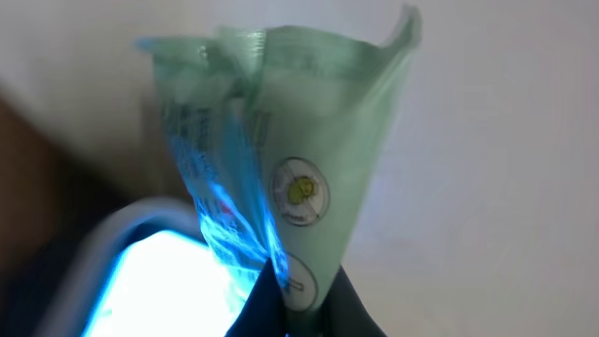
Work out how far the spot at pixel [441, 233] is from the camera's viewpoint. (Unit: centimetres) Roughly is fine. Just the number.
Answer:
22
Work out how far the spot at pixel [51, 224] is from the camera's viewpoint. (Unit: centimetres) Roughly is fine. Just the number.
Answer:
18
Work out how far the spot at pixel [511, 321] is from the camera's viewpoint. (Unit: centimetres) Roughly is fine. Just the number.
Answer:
26
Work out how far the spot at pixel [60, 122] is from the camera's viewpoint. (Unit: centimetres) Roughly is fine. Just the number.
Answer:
19
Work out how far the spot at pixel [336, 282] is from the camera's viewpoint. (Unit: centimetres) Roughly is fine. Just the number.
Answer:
7
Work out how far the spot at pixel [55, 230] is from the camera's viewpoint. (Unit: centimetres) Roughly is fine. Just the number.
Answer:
18
